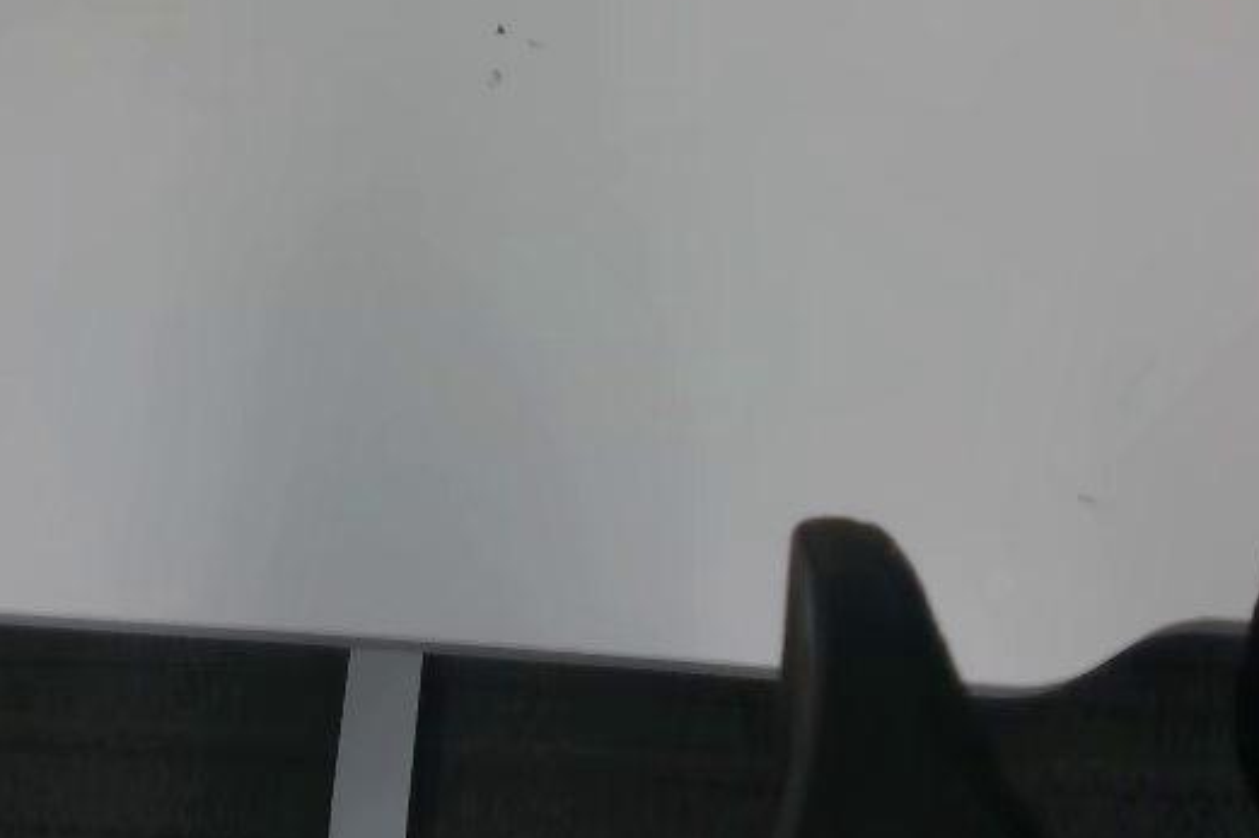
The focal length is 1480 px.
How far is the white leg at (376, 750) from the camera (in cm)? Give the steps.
Actual size ≈ 6.0 cm
Edge pixels: (339, 747), (411, 754)
Size in the image = √((411 - 339)² + (754 - 747)²) = 72 px
Depth = focal length × actual size / size in the image = 1480 × 6.0 / 72 = 123.3 cm
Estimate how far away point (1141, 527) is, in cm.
48.8
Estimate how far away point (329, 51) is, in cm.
57.0
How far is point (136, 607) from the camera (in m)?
0.48
